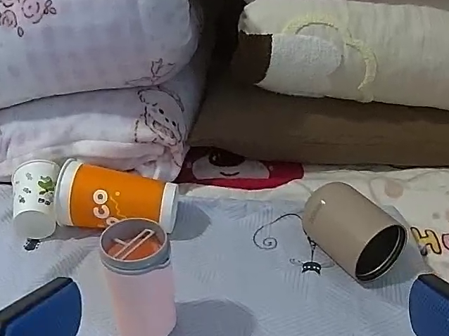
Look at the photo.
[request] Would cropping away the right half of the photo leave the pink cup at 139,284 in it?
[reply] yes
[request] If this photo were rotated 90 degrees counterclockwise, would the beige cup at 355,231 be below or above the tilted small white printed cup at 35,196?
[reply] above
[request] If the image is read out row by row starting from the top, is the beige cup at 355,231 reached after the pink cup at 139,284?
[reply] no
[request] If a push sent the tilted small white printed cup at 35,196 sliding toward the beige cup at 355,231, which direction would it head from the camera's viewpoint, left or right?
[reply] right
